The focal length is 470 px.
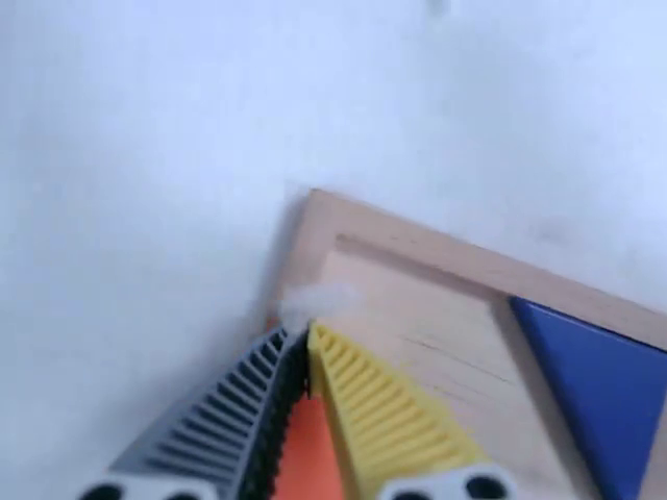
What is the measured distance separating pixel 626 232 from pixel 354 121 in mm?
89

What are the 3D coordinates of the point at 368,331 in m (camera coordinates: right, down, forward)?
(0.010, 0.023, 0.134)

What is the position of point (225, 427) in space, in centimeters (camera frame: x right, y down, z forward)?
(-2.0, 3.4, 9.0)

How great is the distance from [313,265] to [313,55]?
0.200ft

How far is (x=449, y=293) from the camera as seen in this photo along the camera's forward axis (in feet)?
0.448

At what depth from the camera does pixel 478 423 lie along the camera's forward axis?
13.4cm

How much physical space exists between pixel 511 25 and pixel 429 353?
0.333ft

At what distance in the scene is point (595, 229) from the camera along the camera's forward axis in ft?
0.466

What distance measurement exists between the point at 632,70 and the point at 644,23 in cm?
1.7

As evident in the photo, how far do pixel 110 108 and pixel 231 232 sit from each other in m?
0.048

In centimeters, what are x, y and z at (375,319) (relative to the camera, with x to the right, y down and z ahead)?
(1.2, 2.0, 13.4)

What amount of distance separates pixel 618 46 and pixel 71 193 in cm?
16.8

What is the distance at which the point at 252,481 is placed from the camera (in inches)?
3.14

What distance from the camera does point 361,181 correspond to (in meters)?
0.136

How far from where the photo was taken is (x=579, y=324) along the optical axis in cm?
13.4

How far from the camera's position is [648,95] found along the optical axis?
0.480ft

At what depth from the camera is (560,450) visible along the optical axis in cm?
13.6

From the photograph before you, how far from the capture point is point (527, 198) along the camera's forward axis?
141 millimetres
